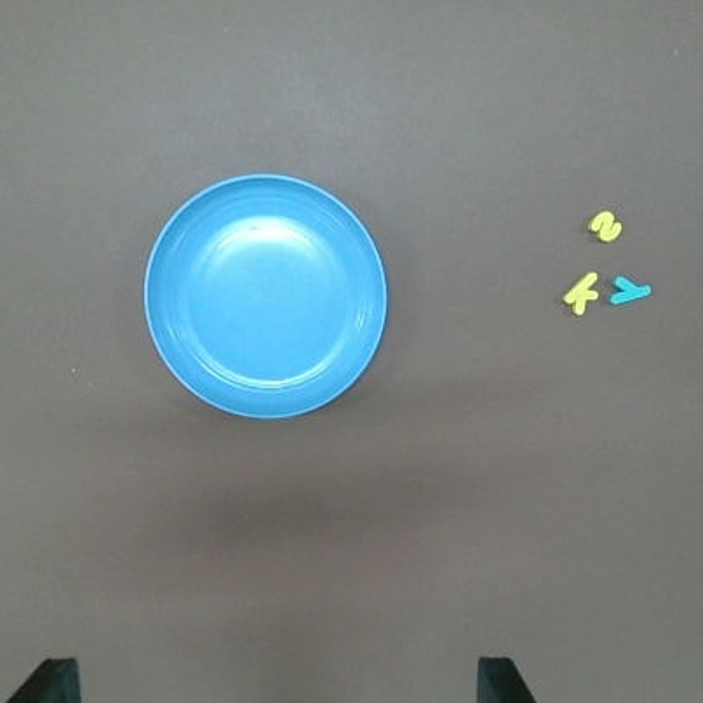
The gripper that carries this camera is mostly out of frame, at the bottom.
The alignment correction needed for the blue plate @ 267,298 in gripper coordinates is 4 cm to the left and 13 cm up.
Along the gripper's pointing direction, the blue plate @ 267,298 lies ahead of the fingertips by 42 cm.
